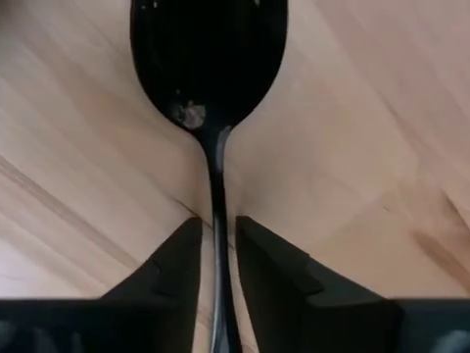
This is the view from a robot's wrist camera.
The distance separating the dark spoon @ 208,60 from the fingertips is 2.2 in.
